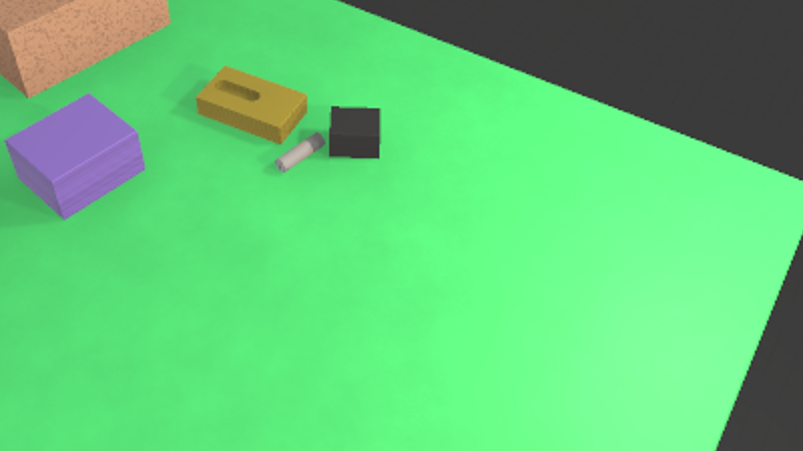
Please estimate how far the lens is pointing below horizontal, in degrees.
Approximately 49 deg
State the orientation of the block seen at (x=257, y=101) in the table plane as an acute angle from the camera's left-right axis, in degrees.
Approximately 25 deg
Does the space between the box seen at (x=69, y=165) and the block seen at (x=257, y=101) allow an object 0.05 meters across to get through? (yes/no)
Yes
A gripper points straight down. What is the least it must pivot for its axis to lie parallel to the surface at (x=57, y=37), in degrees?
Approximately 0 deg
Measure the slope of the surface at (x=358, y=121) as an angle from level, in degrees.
Approximately 0 deg
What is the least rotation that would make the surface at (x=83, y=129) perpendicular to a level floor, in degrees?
Approximately 90 deg
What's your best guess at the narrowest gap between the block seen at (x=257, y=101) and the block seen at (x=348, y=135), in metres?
Approximately 0.03 meters
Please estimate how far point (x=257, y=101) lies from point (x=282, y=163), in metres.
Approximately 0.08 meters
